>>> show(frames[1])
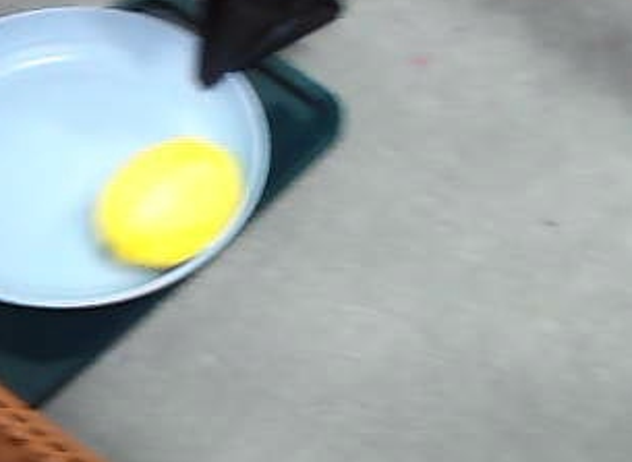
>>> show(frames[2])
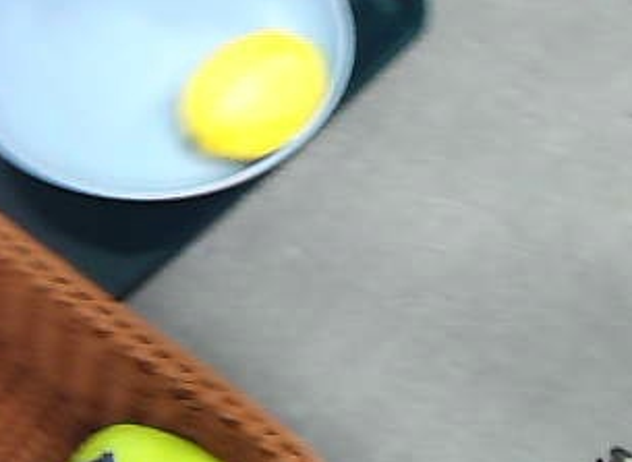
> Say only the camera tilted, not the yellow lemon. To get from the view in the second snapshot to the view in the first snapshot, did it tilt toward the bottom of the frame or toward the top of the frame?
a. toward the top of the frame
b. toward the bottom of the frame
a.
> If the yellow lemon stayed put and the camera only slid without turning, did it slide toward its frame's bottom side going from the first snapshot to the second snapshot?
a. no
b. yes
b.
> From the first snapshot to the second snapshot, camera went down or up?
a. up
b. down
b.
